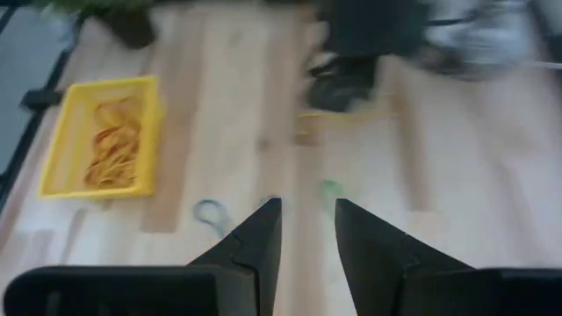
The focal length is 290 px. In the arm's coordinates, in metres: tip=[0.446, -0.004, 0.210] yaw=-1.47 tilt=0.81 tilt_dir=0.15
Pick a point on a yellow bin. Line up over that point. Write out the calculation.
Yellow bin: pixel (71, 149)
Going straight down, the gripper lands at: (302, 267)
Error right in the picture ≈ -0.279 m
Error up in the picture ≈ 0.131 m
Picture right, in the arm's axes = (cos(yaw), sin(yaw)) = (cos(-1.47), sin(-1.47)) = (0.101, -0.995)
Picture up, in the arm's axes = (-sin(yaw), cos(yaw)) = (0.995, 0.101)
Move = error right × picture right + error up × picture up = -0.279 × (0.101, -0.995) + 0.131 × (0.995, 0.101) = (0.102, 0.291) m
New position = tip + move = (0.446, -0.004) + (0.102, 0.291) = (0.548, 0.287) m
Length of the move = √(0.102² + 0.291²) = 0.308 m
Already lined up (within 0.02 m)? 0.308 ≥ 0.02, so no
